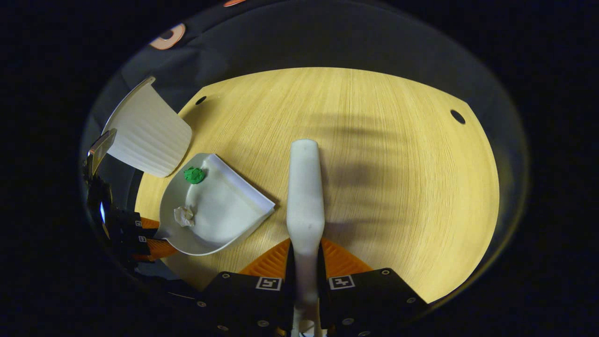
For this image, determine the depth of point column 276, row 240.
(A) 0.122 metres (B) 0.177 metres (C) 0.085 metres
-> B
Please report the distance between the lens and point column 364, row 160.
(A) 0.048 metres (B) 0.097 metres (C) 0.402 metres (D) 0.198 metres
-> D
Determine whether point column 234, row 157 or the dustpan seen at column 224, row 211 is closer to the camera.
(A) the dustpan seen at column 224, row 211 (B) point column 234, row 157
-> A
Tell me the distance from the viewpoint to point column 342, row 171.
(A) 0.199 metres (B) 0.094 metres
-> A
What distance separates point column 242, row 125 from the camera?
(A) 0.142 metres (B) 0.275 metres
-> B
